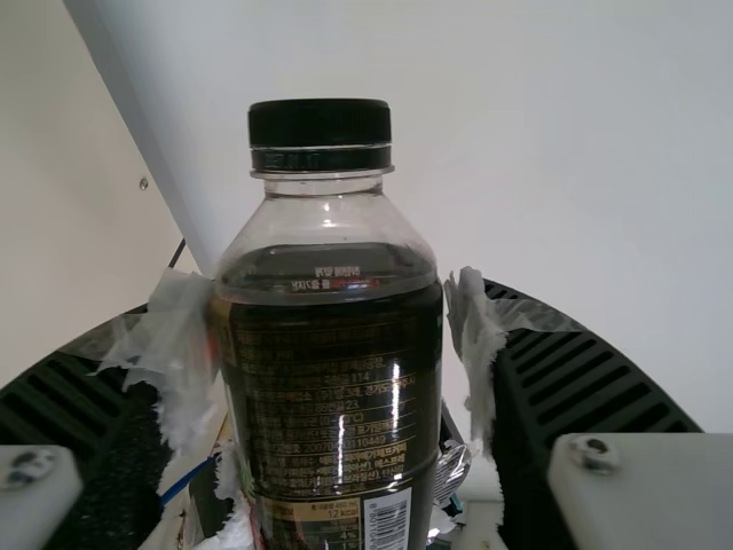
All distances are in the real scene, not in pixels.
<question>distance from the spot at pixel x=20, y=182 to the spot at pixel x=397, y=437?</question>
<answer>41.4 centimetres</answer>
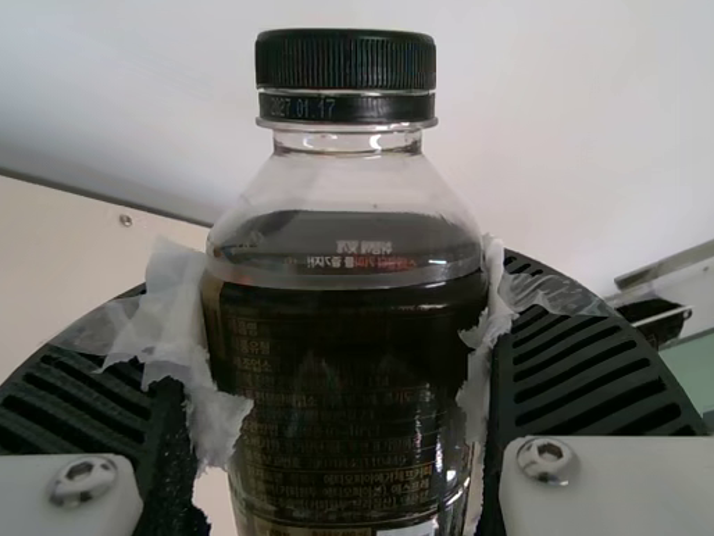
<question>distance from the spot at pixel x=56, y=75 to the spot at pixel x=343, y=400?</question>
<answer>48.1 centimetres</answer>
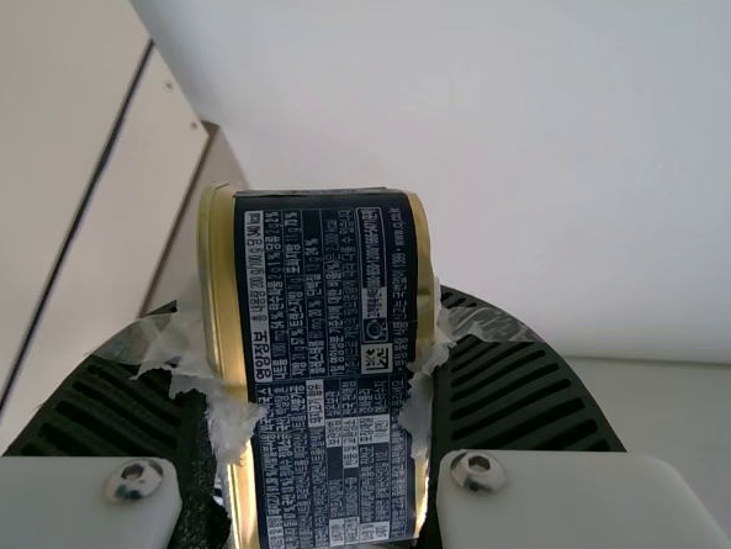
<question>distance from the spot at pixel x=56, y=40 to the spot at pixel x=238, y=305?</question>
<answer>54.9 centimetres</answer>
